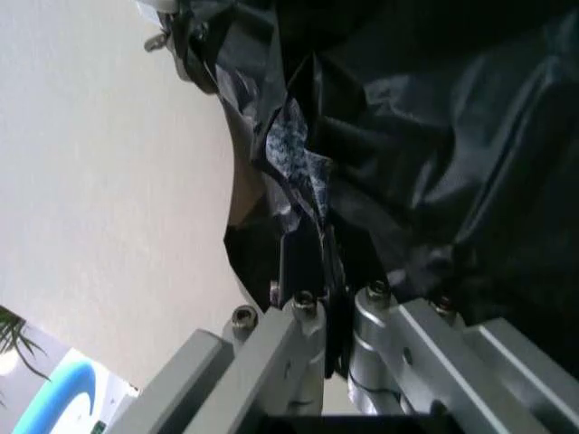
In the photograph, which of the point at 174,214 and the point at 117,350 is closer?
the point at 174,214

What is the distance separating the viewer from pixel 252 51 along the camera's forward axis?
0.465 ft

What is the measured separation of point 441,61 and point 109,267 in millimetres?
401

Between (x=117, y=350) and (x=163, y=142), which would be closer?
(x=163, y=142)

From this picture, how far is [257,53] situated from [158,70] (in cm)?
11.2

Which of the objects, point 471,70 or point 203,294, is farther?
point 203,294

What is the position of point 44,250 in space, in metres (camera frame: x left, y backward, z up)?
(0.344, -0.407, -0.035)

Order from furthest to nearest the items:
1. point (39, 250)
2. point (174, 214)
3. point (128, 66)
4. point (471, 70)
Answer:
point (39, 250) > point (174, 214) > point (128, 66) > point (471, 70)

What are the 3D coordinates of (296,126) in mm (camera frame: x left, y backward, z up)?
(-3, -127, 30)

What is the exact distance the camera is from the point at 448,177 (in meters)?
0.138

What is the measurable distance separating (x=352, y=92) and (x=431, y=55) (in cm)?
3.6

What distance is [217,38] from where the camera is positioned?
14.6 centimetres

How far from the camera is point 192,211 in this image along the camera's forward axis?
0.277 metres

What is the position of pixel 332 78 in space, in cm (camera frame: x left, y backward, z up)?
(-2.0, -13.5, 4.8)

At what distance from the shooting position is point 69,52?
0.767 feet

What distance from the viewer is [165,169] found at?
26.1cm

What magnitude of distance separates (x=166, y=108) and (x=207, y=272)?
140 millimetres

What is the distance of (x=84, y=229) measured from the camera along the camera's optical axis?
352 millimetres

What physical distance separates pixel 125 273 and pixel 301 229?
12.97 inches

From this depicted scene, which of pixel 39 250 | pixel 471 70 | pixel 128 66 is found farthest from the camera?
pixel 39 250

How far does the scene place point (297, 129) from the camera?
127mm

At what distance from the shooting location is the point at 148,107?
0.234 m

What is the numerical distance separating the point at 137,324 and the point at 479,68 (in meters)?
0.457
